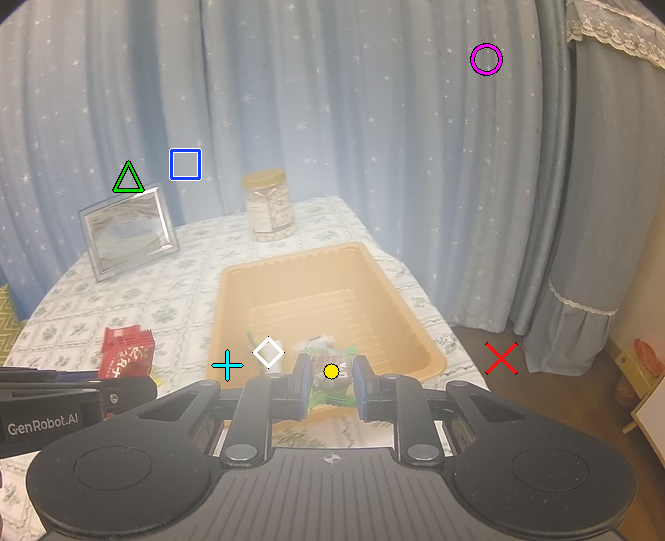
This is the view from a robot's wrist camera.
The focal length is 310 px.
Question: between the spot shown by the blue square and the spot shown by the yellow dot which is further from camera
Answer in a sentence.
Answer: In this photo, of the spot shown by the blue square and the spot shown by the yellow dot, the more distant one is the spot shown by the blue square.

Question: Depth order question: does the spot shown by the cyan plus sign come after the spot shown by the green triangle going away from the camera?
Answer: No

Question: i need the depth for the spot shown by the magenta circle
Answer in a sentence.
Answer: The camera sees the spot shown by the magenta circle at a depth of 76.9 cm.

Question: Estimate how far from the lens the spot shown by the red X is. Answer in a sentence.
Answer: The spot shown by the red X sits 125.9 cm from the camera.

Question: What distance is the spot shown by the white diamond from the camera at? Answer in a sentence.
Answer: The spot shown by the white diamond is at a depth of 34.0 cm.

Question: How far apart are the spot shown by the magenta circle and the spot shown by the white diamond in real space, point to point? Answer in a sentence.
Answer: The straight-line distance between the spot shown by the magenta circle and the spot shown by the white diamond is 115.0 cm.

